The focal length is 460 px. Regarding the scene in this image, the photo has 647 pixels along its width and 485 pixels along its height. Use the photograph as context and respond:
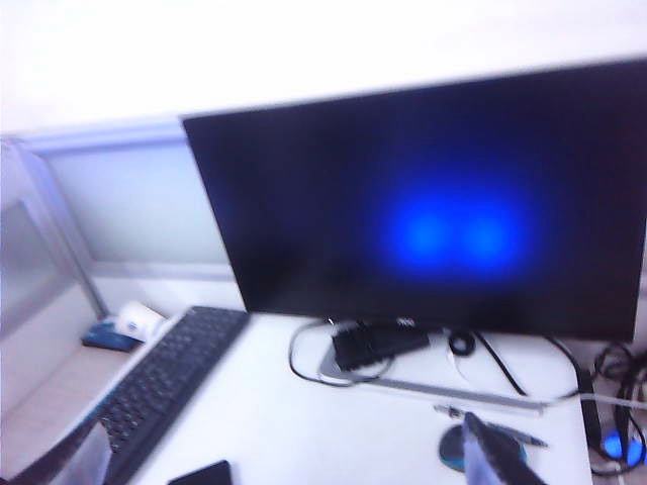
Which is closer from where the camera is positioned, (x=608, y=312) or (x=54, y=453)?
(x=54, y=453)

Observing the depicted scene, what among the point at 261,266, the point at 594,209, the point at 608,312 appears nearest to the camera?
the point at 594,209

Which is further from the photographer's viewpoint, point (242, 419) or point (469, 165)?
point (242, 419)

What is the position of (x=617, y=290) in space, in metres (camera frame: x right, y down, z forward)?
(0.322, 0.055, 0.516)

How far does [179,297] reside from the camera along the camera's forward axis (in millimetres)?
935

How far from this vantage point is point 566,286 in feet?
1.756

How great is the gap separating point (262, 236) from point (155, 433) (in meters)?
0.319

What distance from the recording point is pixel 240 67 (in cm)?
69.3

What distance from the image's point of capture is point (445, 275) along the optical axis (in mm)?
586

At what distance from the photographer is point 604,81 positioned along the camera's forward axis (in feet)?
1.384

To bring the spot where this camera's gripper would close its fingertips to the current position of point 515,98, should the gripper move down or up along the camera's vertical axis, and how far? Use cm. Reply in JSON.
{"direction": "up", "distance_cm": 17.7}

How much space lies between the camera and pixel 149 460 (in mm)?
638

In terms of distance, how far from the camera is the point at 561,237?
50.8cm

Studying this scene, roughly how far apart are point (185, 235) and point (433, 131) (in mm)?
548

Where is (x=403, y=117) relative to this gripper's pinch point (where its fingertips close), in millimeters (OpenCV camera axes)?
(90, -172, 405)

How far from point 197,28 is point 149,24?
0.276 feet

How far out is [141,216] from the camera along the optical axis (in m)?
0.882

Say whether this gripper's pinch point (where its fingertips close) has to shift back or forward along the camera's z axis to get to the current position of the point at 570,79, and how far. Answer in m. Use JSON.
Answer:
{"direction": "forward", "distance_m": 0.334}

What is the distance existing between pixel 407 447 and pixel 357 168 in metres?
0.355

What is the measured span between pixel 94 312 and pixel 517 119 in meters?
0.949

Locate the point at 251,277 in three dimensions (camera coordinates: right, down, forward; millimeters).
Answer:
(-121, 57, 713)

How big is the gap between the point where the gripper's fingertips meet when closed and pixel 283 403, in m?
0.625

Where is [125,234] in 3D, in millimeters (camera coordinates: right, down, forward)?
(-406, -12, 921)

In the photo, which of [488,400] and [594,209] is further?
[488,400]

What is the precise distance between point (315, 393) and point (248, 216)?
28.2 cm

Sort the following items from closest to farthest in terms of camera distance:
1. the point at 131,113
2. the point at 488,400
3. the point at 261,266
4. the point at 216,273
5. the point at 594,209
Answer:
1. the point at 594,209
2. the point at 488,400
3. the point at 261,266
4. the point at 131,113
5. the point at 216,273

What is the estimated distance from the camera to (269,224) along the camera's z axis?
0.646m
